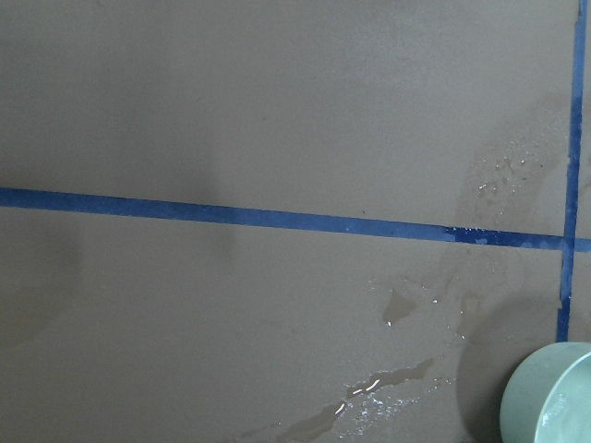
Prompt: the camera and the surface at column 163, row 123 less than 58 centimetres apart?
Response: Yes.

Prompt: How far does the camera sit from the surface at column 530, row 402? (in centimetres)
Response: Somewhere near 26.2 centimetres.

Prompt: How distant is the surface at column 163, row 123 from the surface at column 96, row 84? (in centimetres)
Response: The distance is about 3.9 centimetres.

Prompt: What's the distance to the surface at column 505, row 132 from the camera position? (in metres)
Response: It's about 0.290 metres away.

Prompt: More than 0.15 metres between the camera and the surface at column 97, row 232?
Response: Yes.

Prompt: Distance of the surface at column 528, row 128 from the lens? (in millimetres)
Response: About 294 millimetres.

